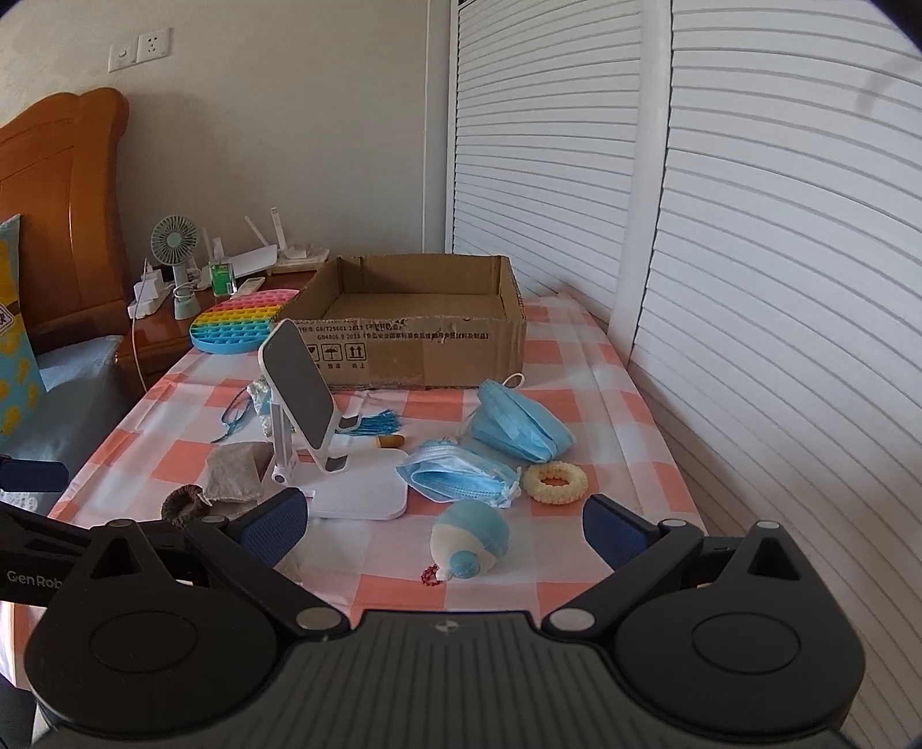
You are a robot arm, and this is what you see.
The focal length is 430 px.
- What depth does the camera see the blue face mask near (443, 472) at?
- The blue face mask near (443, 472) is at a depth of 302 millimeters.
- Work out how far the cream scrunchie is from the camera's viewpoint.
- The estimated depth of the cream scrunchie from the camera is 307 millimeters.
- Give me the width of the blue-white squishy toy, please.
- The blue-white squishy toy is approximately 47 millimeters in width.
- Identify whichever of the blue-white squishy toy and the cardboard box lies farther from the camera.
- Of the two, the blue-white squishy toy and the cardboard box, the farther is the cardboard box.
